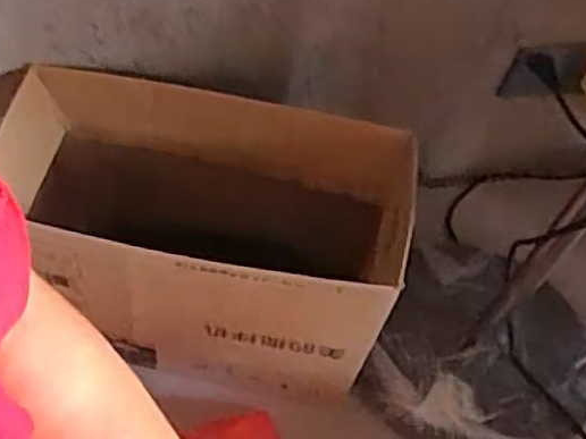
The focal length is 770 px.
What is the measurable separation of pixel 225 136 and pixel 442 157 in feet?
1.428

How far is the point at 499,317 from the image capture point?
3.205 ft

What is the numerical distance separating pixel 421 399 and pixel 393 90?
375mm

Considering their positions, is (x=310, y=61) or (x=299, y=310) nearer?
(x=299, y=310)

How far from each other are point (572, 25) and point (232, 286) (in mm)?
525

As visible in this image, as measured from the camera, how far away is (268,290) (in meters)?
0.752

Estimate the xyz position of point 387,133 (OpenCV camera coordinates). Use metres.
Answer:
(0.096, -0.090, 0.827)

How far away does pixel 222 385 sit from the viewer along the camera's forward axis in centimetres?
97.0

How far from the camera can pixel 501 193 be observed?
1.206 meters

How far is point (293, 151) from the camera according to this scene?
2.783 feet

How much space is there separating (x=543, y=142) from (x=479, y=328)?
0.308m

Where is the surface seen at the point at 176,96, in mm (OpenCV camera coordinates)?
(-129, -135, 836)

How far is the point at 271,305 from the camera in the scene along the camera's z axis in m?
0.779

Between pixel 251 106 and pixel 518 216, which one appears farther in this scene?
pixel 518 216

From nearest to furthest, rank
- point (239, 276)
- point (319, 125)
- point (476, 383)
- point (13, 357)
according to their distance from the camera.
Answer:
point (13, 357) → point (239, 276) → point (319, 125) → point (476, 383)

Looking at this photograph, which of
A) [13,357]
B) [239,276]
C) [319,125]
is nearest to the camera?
[13,357]

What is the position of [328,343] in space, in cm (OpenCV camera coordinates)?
(3.6, 13.2, 83.7)

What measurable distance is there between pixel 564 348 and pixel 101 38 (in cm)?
68.3

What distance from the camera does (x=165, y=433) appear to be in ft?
1.113

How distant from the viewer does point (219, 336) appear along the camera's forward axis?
0.858 m

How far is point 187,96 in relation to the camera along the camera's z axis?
2.739ft

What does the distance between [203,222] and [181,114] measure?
23.2 centimetres

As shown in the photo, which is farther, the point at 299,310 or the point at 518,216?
the point at 518,216
